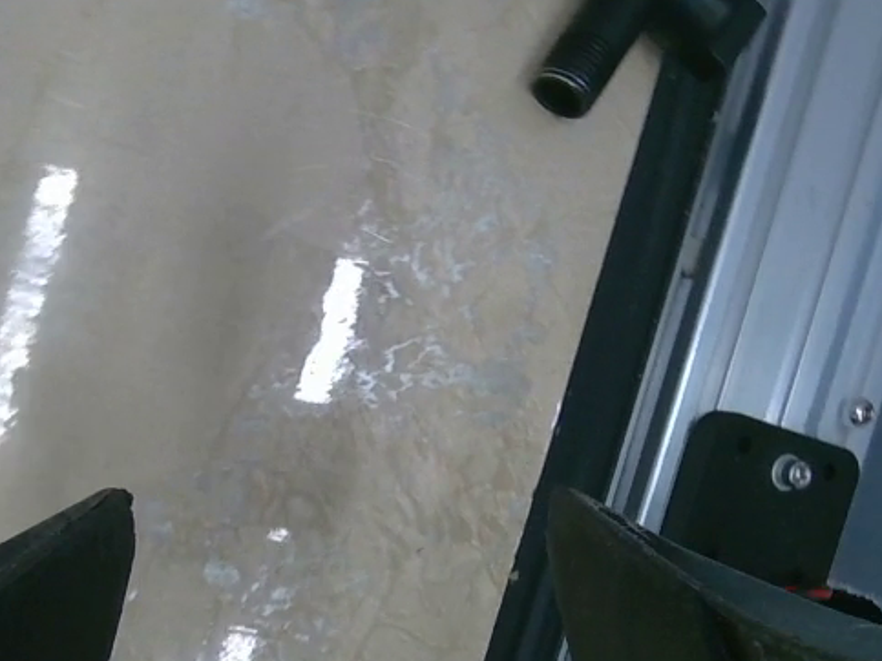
**Question:** Is the small black T-shaped fitting located at <703, 17> less than 0.13 m away from the gripper tips or not?
**Answer:** No.

